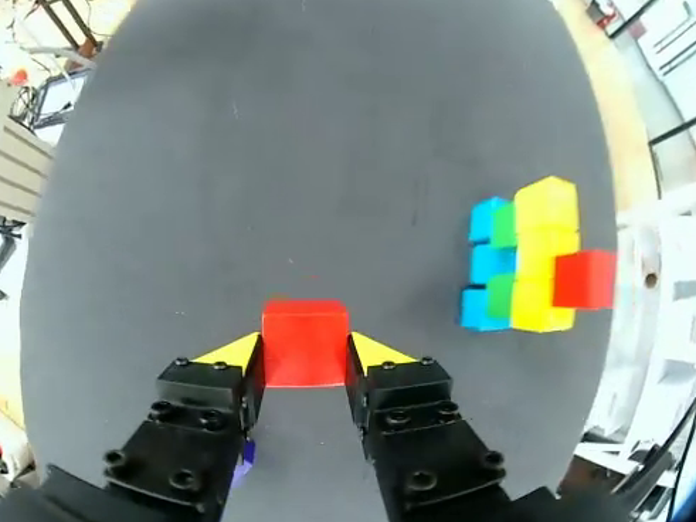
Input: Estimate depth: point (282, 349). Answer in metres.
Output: 0.107
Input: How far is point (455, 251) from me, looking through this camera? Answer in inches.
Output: 9.0
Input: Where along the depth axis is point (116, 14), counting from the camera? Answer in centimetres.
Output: 69.4
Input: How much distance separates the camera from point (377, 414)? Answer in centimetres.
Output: 7.3
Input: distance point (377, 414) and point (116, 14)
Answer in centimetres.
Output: 167.8
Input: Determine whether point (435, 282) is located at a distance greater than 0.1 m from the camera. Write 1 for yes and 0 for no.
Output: 1
